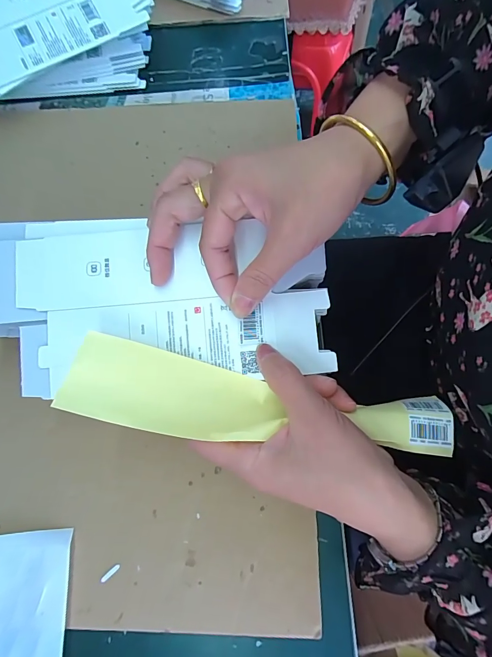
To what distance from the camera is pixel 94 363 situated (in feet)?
0.74

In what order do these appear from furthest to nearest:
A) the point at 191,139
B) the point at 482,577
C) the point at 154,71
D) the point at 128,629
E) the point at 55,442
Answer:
the point at 154,71 > the point at 191,139 > the point at 55,442 > the point at 128,629 > the point at 482,577

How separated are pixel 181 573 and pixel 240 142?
416mm

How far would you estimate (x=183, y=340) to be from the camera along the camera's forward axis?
254 mm

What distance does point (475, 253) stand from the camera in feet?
0.68

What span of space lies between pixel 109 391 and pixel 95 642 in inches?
7.00

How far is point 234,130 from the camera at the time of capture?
0.40 m

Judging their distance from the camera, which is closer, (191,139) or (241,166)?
(241,166)

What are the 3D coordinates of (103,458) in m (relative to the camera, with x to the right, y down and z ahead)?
(-0.115, 0.104, 0.281)

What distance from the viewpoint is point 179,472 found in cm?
27.6

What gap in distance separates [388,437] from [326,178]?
170 millimetres

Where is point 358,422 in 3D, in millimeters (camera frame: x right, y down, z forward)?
(76, 63, 236)

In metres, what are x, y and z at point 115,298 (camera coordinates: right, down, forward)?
(-0.096, -0.022, 0.256)

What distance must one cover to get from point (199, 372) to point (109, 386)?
0.193 ft

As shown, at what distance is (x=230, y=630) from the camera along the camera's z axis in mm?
239

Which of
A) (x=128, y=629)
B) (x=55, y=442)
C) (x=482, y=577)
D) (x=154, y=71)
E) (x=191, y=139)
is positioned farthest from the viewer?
(x=154, y=71)

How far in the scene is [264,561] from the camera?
252 millimetres

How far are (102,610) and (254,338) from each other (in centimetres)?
21.9

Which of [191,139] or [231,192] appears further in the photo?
[191,139]

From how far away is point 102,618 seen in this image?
24.5 cm

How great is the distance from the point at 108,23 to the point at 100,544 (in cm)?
53.1

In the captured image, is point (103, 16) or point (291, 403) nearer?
point (291, 403)

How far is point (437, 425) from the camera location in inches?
9.34
